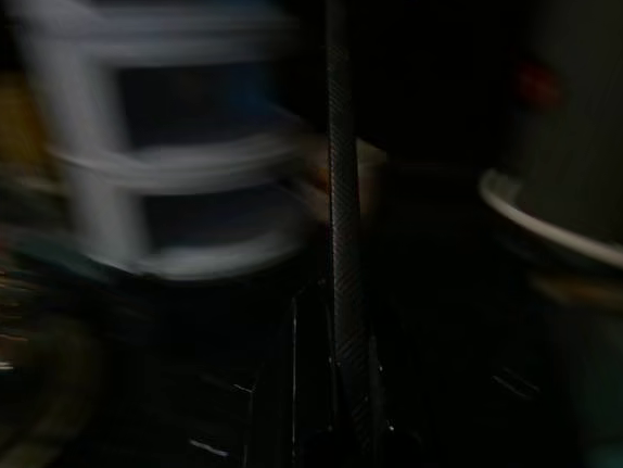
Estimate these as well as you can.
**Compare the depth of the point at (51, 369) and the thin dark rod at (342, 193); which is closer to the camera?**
The thin dark rod at (342, 193), it seems.

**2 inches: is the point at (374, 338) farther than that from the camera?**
Yep

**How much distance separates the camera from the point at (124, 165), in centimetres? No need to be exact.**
About 38 centimetres.

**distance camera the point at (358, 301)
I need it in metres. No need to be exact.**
Close to 0.08 metres.

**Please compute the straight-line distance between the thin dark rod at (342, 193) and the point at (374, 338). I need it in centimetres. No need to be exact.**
That's roughly 3 centimetres.

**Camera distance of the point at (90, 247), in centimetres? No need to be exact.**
The depth is 42 centimetres.

